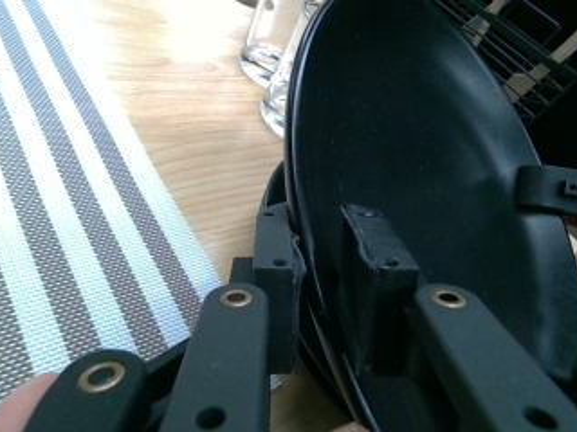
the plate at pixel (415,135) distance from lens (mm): 202
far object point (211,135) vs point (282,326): point (211,135)
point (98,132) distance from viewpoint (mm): 218
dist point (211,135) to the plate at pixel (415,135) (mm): 134
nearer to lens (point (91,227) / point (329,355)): point (329,355)
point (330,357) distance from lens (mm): 89
